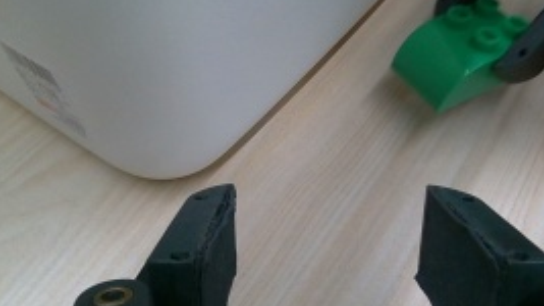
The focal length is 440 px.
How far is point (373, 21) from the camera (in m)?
0.250
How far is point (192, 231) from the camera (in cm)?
8.3
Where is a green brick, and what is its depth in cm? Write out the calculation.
Location: (447, 54)
Opposite edges: (420, 94), (502, 12)
Apparent span = sqrt((502 - 420)^2 + (94 - 12)^2) = 116 px
Actual span: about 5.0 cm
Distance from the camera = focal length * actual span / apparent span = 440 * 5.0 / 116 = 19.0 cm
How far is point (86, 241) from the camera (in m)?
0.173
